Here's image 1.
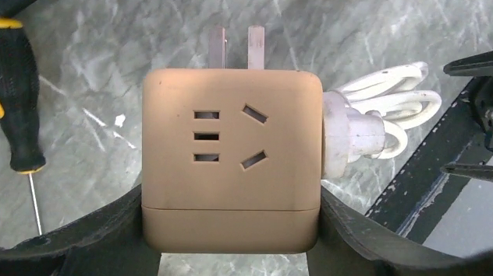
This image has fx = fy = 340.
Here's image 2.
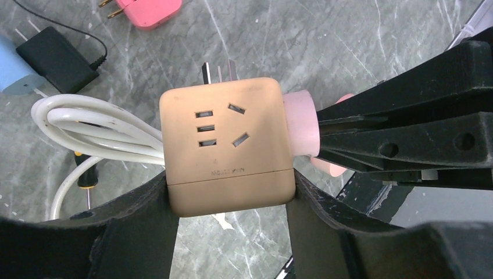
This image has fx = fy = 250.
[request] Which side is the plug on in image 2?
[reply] left
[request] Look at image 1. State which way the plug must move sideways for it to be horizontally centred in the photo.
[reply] left
